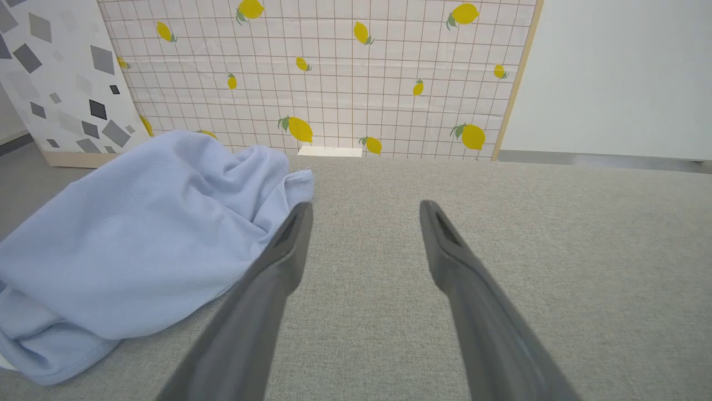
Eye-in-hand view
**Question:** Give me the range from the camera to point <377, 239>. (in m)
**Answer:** 0.275

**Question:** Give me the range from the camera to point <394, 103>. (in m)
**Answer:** 0.882

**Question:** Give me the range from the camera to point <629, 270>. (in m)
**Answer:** 0.241

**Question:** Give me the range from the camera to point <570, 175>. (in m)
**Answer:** 0.392

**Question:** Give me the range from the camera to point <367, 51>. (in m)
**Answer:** 0.801

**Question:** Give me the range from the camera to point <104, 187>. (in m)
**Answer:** 0.191

